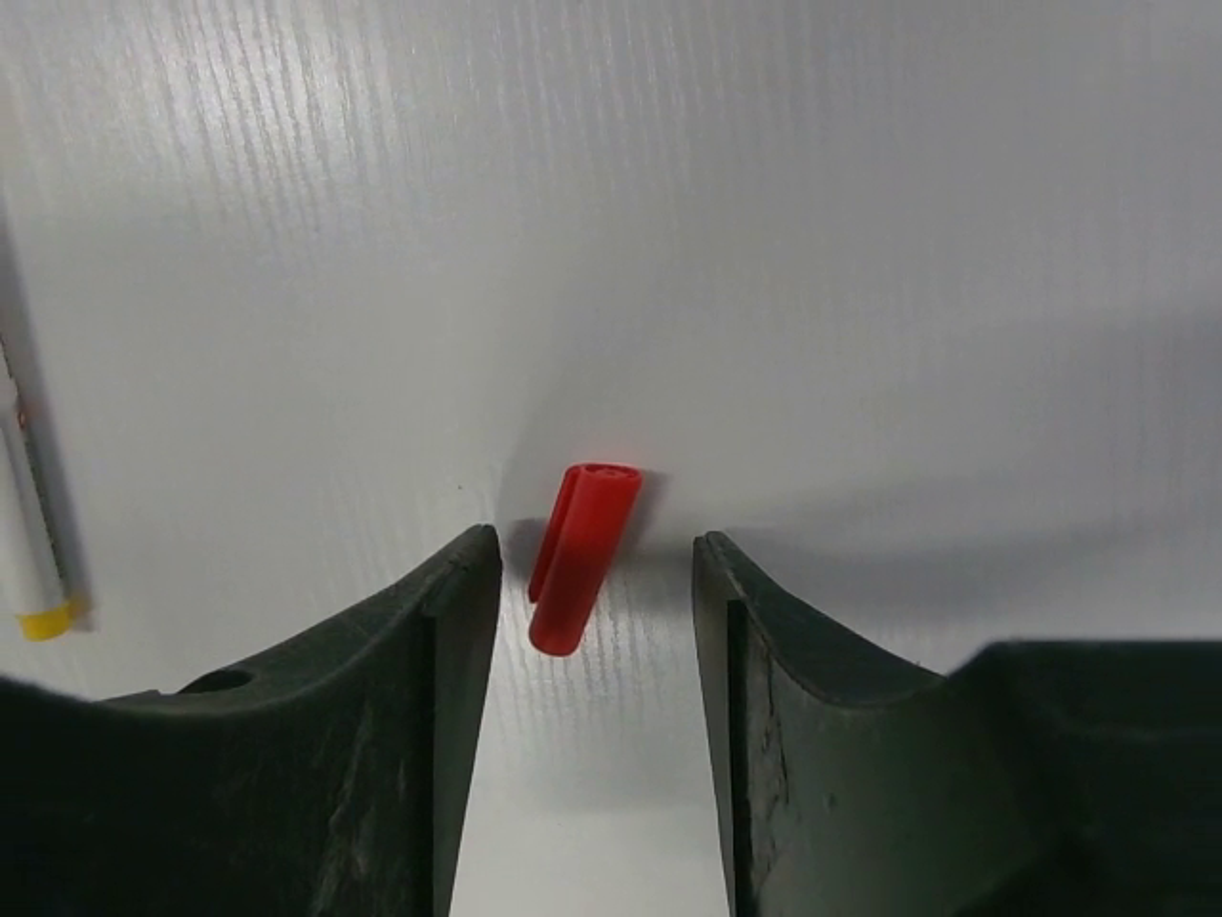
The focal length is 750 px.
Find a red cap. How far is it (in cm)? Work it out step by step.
Pixel: (596, 497)
Endpoints: (542, 542), (608, 568)
Span in the image = √((608 - 542)² + (568 - 542)²) = 71 px
Physical span ≈ 1.4 cm
Distance = focal length × physical span / span in the image = 750 × 1.4 / 71 = 14.8 cm
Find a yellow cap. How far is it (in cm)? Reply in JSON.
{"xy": [44, 625], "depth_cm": 16.8}
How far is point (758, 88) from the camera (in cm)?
12.7
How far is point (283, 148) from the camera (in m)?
0.139
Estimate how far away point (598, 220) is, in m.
0.136
